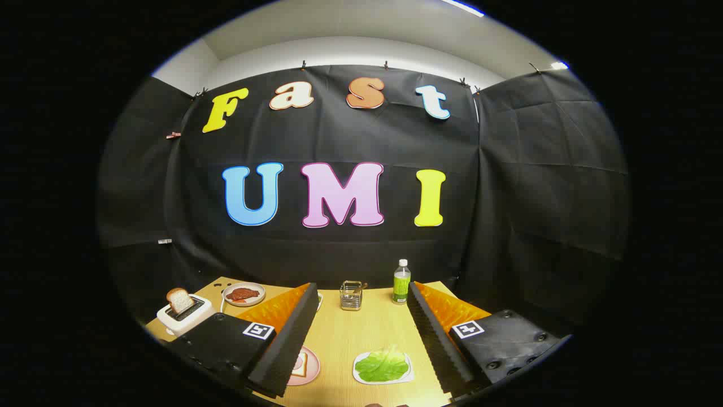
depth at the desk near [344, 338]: 41.0 centimetres
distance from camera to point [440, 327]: 7.4 centimetres
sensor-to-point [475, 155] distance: 90.8 centimetres
